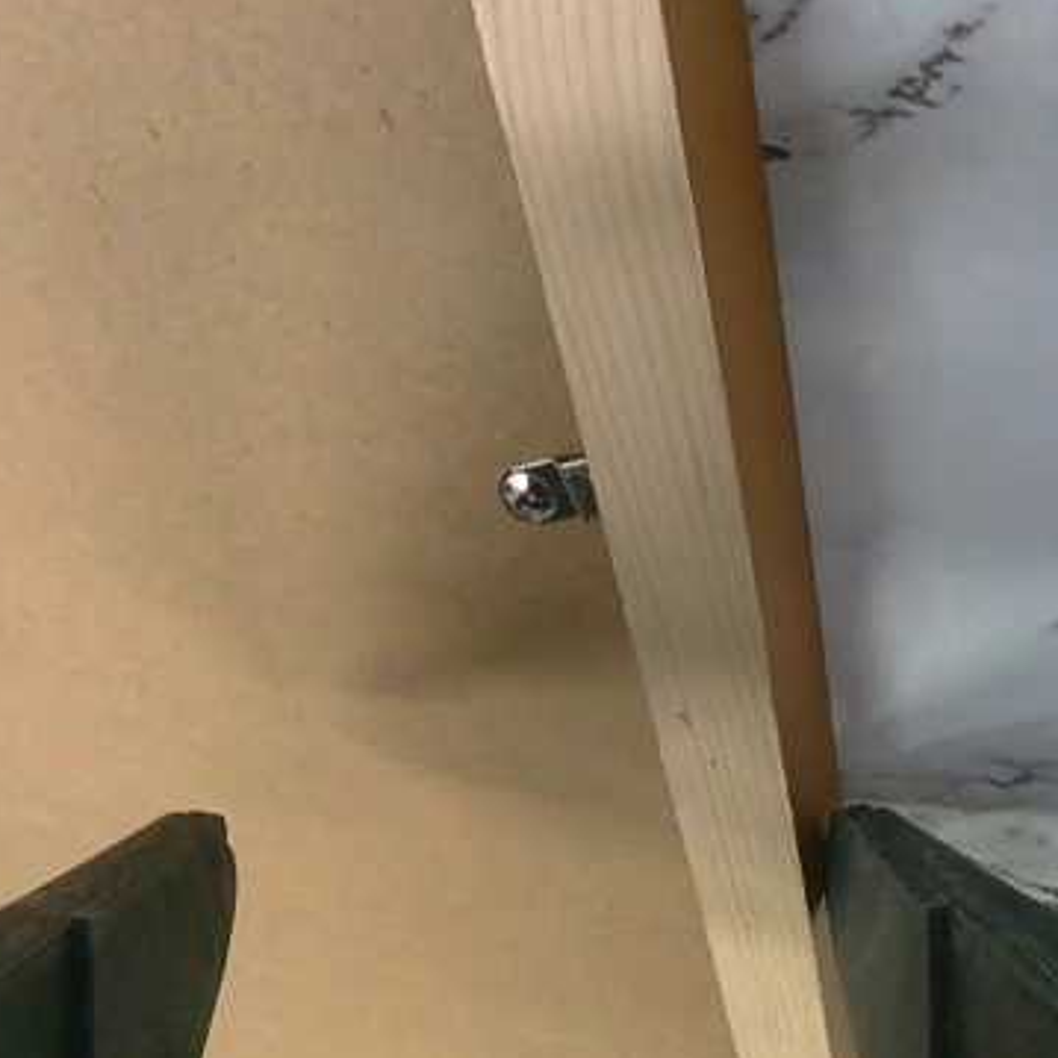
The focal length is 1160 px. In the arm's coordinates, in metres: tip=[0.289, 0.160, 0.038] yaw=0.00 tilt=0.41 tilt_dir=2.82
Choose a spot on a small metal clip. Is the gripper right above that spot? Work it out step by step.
Small metal clip: at (549, 490)
Going straight down, the gripper lands at: (590, 720)
Offset right in the image ≈ -0.005 m
Offset up in the image ≈ 0.038 m
Image right, in the arm's axes = (cos(yaw), sin(yaw)) = (cos(0.00), sin(0.00)) = (1.000, 0.000)
Image up, in the arm's axes = (-sin(yaw), cos(yaw)) = (0.000, 1.000)
Move = offset right * image right + offset up * image up = -0.005 * (1.000, 0.000) + 0.038 * (0.000, 1.000) = (-0.005, 0.038) m
New position = tip + move = (0.289, 0.160) + (-0.005, 0.038) = (0.284, 0.198) m
Distance to move = sqrt((-0.005)^2 + 0.038^2) = 0.038 m
Lined up (within 0.02 m)? 0.038 >= 0.02, so no
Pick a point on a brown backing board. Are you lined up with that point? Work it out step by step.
Brown backing board: at (89, 352)
Going straight down, the gripper lands at: (590, 720)
Offset right in the image ≈ -0.071 m
Offset up in the image ≈ 0.045 m
Image right, in the arm's axes = (cos(yaw), sin(yaw)) = (cos(0.00), sin(0.00)) = (1.000, 0.000)
Image up, in the arm's axes = (-sin(yaw), cos(yaw)) = (0.000, 1.000)
Move = offset right * image right + offset up * image up = -0.071 * (1.000, 0.000) + 0.045 * (0.000, 1.000) = (-0.071, 0.045) m
New position = tip + move = (0.289, 0.160) + (-0.071, 0.045) = (0.218, 0.205) m
Distance to move = sqrt((-0.071)^2 + 0.045^2) = 0.084 m
Lined up (within 0.02 m)? 0.084 >= 0.02, so no
